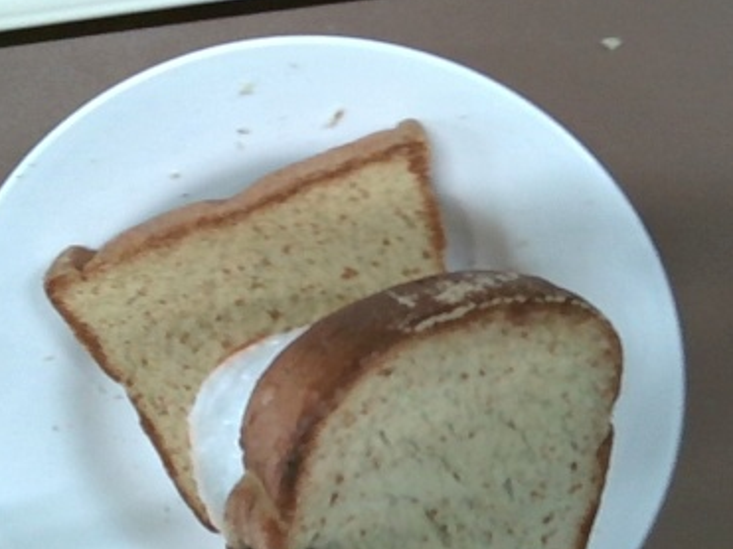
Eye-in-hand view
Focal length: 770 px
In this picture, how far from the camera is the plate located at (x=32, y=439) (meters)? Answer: 0.23 meters
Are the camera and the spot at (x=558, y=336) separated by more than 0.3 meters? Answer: no
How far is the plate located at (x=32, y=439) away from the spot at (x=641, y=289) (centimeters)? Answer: 19 centimeters
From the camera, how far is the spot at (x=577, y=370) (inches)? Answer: 7 inches
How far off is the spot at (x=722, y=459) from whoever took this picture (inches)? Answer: 11 inches
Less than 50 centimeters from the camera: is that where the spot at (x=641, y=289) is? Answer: yes
